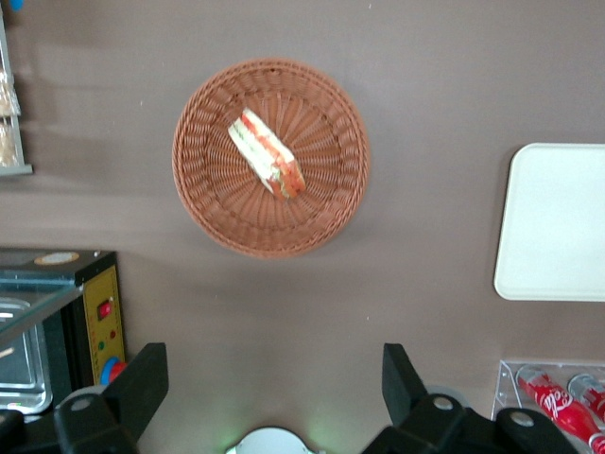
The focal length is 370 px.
Query: Edge to edge, how wide is the shallow brown wicker basket seen at column 209, row 209, in centimeters? No need to be exact. Don't use digits.
Result: twenty-nine centimetres
Query: Which is closest to the camera between the shallow brown wicker basket seen at column 209, row 209 and the sandwich seen at column 267, row 156?
Result: the sandwich
Query: I'd like the distance from the camera to the cream tray seen at column 558, row 222. I need it in centimeters. No need to be exact. Don't use digits.
Result: sixty-one centimetres
